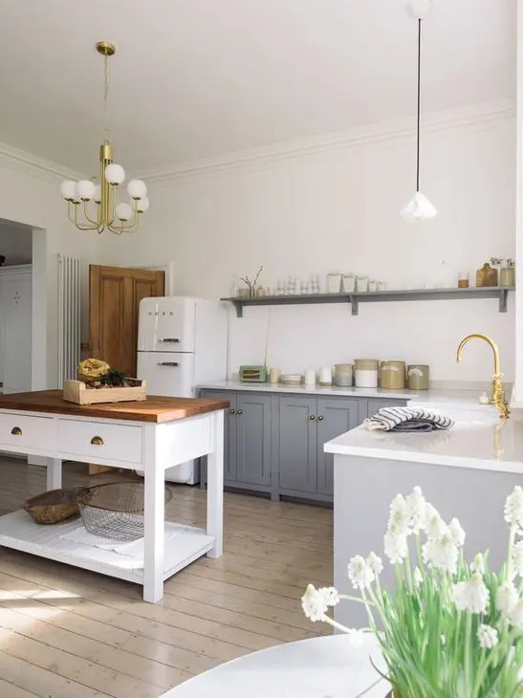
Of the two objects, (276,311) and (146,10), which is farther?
(276,311)

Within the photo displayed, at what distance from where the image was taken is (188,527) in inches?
120

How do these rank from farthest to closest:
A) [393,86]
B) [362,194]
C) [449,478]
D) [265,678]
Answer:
1. [362,194]
2. [393,86]
3. [449,478]
4. [265,678]

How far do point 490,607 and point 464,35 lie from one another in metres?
3.32

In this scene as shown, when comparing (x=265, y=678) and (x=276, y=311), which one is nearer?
(x=265, y=678)

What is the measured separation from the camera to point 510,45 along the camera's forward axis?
9.95 feet

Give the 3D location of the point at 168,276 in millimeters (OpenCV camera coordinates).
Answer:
(-956, -744, 5164)

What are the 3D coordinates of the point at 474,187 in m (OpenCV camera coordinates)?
(1.65, -1.25, 3.88)

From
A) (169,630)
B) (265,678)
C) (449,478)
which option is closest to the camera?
(265,678)

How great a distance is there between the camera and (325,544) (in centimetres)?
312

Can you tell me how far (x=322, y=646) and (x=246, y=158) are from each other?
4438mm

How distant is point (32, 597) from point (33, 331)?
327 cm

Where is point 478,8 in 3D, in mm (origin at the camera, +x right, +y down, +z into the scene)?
(1173, -1842, 2707)

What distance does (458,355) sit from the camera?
2172mm

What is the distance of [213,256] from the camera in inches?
195

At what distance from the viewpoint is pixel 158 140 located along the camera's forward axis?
4457 mm

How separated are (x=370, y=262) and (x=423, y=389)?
117 cm

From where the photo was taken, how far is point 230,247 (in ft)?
16.0

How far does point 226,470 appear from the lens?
4273mm

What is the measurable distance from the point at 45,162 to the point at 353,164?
3.01 meters

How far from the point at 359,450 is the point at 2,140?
4.50m

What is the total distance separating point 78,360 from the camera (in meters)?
5.39

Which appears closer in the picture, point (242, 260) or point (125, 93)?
point (125, 93)
